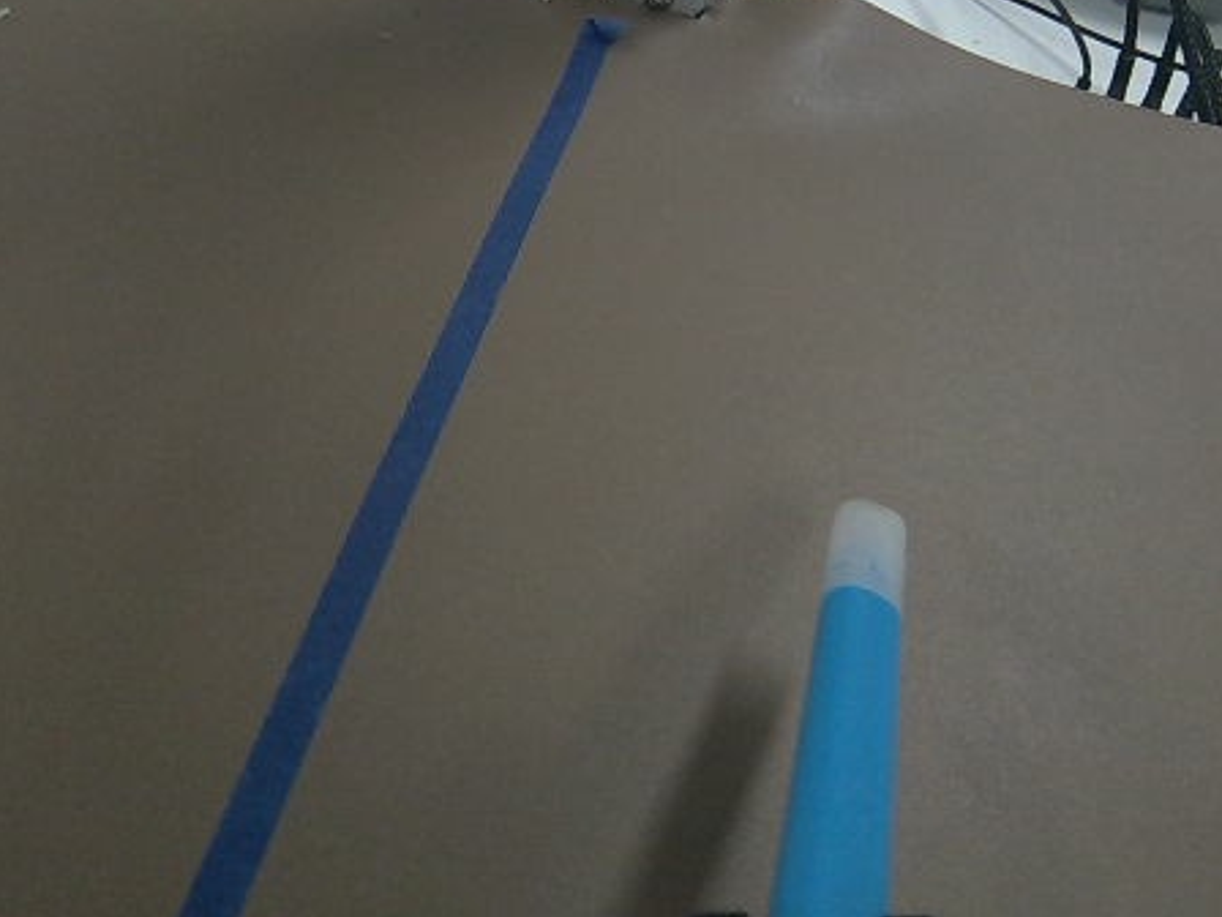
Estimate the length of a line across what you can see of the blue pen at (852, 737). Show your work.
Physical span ≈ 1.5 cm
Endpoints: (802, 729), (897, 744)
Span in pixels = √((897 − 802)² + (744 − 729)²) = 96 px
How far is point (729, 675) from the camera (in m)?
0.277
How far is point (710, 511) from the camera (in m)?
0.303
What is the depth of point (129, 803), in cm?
23.7
